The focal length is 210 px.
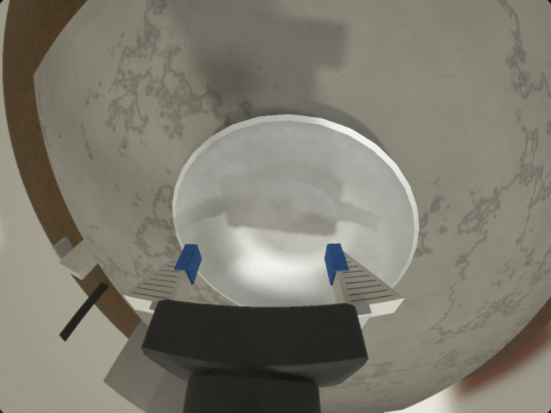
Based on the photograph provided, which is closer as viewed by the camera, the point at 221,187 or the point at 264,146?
the point at 264,146

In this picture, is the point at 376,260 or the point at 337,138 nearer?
the point at 337,138

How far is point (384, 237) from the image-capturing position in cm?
14.0

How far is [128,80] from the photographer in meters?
0.135

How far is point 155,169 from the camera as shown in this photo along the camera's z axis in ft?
0.576

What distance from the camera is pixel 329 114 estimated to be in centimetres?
12.7

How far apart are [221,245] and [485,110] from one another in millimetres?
247

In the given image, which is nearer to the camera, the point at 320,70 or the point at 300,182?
the point at 320,70

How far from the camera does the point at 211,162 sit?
13.1 cm

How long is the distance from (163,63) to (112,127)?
93 millimetres

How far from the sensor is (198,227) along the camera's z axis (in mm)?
163

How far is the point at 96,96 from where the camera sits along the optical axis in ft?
0.483

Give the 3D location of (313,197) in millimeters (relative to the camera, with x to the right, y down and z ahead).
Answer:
(28, -7, 154)

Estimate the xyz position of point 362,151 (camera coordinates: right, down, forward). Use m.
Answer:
(0.048, -0.030, 0.107)

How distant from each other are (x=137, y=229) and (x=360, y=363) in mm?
266

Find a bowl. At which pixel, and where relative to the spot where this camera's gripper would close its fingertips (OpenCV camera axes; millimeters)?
(292, 209), offset (21, -26, 36)

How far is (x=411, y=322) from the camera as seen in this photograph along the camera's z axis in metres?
0.214

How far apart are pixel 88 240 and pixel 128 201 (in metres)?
0.215
